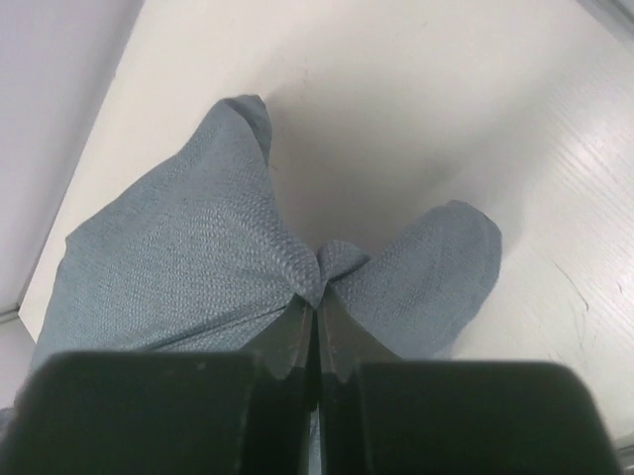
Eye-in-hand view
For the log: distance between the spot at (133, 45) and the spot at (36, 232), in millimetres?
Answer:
473 millimetres
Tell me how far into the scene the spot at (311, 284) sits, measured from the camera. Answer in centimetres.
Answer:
12.9 centimetres
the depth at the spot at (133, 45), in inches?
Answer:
20.9 inches
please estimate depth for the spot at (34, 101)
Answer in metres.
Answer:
0.545 metres
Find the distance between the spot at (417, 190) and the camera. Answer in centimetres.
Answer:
37.2 centimetres
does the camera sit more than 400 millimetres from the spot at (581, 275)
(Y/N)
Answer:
N
